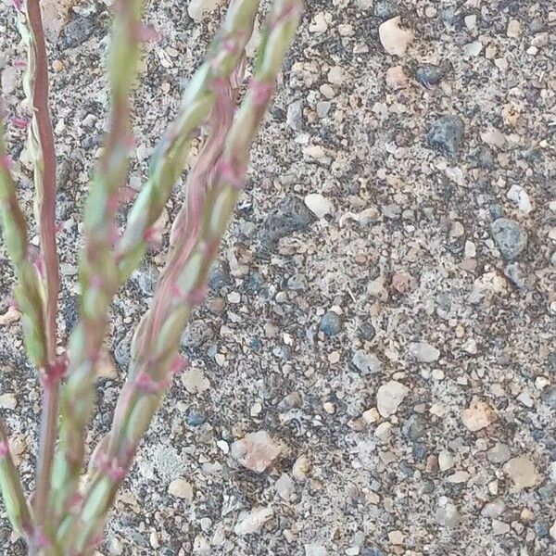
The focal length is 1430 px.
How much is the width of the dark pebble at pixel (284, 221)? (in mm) Roughly 6 millimetres.
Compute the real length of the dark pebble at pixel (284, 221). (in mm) Roughly 11 millimetres.
